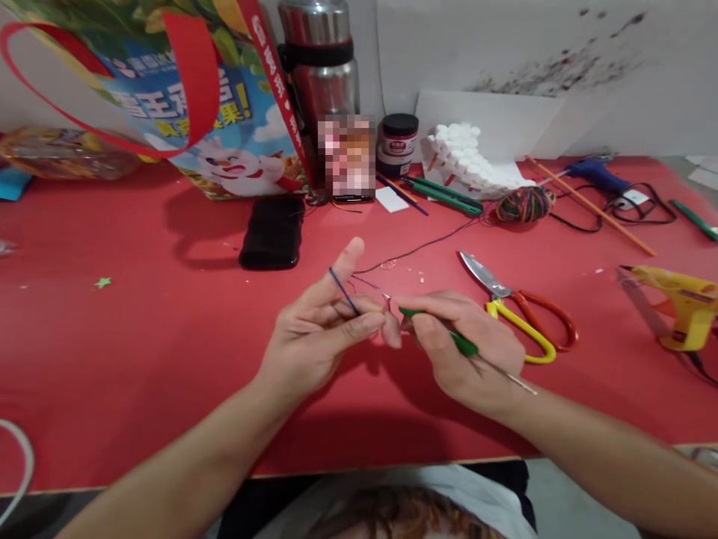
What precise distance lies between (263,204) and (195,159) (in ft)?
0.359

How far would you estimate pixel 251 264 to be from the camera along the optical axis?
1.138 ft

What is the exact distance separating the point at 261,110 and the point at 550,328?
469 mm

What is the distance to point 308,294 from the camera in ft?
0.561

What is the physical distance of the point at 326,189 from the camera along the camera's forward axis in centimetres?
37.4

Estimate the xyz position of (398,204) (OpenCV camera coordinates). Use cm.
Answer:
(6.8, -14.6, 39.6)

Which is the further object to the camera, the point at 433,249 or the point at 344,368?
the point at 433,249

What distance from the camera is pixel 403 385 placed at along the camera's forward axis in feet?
0.844

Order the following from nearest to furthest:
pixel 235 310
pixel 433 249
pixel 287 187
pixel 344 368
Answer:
pixel 344 368 → pixel 235 310 → pixel 433 249 → pixel 287 187

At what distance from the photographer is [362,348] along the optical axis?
0.282 m

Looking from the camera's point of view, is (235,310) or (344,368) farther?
(235,310)

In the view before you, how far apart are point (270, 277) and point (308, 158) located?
24.5 centimetres

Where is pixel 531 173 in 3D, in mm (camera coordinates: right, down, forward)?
(323, -237, 419)

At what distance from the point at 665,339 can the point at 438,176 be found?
17.37 inches

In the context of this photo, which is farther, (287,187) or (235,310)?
(287,187)

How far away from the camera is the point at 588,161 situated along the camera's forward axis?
0.402 m

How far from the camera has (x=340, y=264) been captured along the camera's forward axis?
0.547 ft

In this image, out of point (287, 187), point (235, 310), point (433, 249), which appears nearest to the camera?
point (235, 310)

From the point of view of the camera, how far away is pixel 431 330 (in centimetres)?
14.9

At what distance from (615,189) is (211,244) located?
676 mm

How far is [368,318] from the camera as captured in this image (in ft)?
0.569

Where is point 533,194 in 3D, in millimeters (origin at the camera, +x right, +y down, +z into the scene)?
(244, -139, 313)

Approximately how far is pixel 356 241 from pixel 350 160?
29.2 cm
